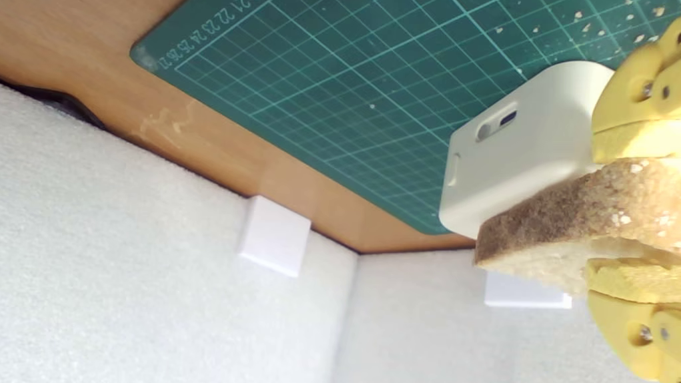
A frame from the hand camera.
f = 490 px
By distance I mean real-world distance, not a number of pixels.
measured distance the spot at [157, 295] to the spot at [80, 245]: 0.07 m
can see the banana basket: no
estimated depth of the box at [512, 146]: 0.25 m
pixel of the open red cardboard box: not visible
